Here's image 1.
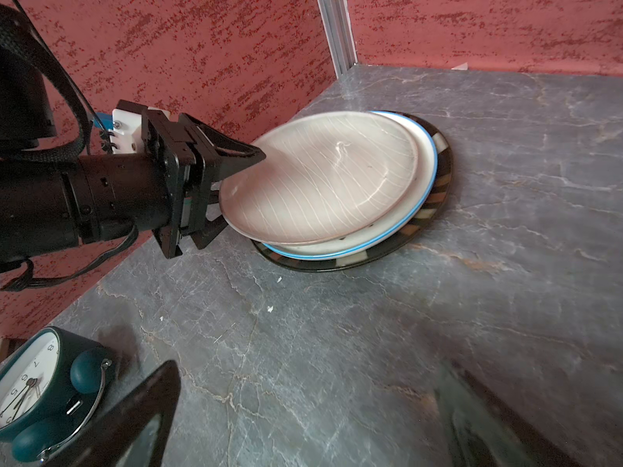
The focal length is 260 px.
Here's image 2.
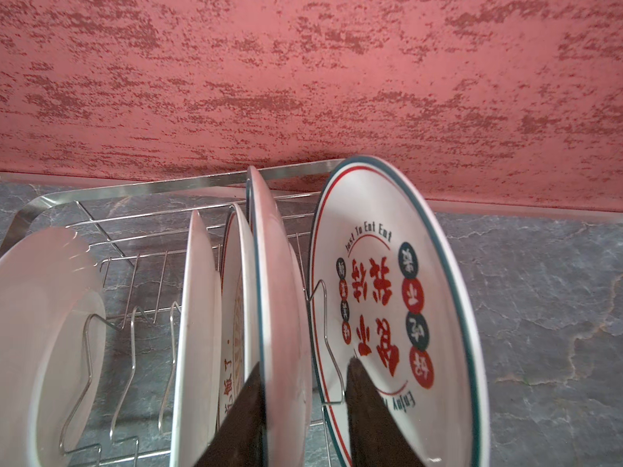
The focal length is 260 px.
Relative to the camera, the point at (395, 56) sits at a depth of 9 inches.
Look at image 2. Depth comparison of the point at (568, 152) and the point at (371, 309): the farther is the point at (568, 152).
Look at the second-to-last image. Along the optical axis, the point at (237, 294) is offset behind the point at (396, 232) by 2 inches.
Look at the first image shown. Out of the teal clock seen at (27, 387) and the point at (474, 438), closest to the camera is the point at (474, 438).
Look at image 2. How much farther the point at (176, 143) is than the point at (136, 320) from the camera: 2 inches.
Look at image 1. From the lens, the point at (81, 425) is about 8 inches away.
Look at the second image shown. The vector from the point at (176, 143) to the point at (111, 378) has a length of 10 inches.
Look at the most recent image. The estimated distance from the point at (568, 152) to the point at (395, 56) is 9 inches.
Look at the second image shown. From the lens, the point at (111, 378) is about 10 inches away.
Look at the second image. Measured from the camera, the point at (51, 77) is 10 inches away.
